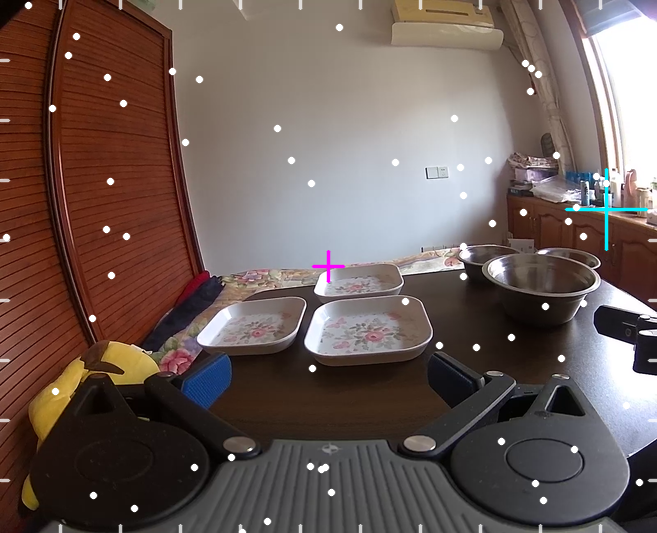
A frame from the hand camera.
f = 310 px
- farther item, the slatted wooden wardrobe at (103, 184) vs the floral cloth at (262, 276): the floral cloth
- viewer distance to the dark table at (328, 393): 0.28 m
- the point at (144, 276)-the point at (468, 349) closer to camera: the point at (468, 349)
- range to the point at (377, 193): 2.08 m
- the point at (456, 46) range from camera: 1.61 m
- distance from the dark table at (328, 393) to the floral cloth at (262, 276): 1.22 m
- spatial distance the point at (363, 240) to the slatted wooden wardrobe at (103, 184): 1.76 m
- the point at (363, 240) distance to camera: 2.20 m
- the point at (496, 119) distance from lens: 1.82 m
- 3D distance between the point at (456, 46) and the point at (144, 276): 2.46 m
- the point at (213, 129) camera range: 1.97 m
